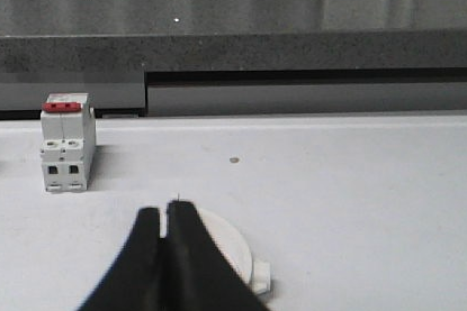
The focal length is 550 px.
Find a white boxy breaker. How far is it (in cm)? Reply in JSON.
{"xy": [68, 115], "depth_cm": 46.0}
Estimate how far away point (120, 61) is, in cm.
55.6
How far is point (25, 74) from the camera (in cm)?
57.2
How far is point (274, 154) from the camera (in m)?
0.522
